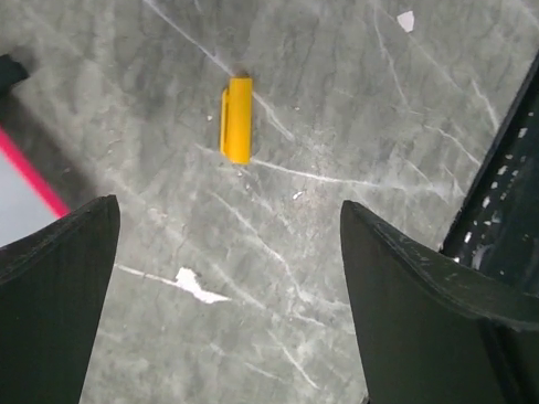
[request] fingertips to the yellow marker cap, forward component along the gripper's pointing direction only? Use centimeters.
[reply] 7.8cm
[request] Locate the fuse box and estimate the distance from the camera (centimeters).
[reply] not in frame
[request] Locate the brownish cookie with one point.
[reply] not visible
